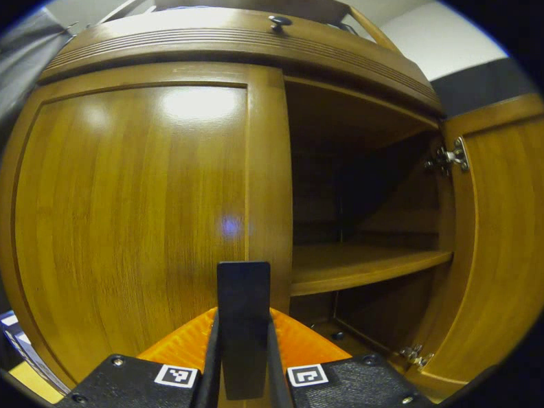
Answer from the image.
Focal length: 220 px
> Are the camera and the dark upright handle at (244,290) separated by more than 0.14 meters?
No.
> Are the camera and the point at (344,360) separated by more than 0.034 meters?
Yes.
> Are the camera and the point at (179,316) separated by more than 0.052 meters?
Yes.
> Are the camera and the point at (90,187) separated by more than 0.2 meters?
No.
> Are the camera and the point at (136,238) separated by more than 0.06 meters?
Yes.
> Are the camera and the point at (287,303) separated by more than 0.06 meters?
Yes.
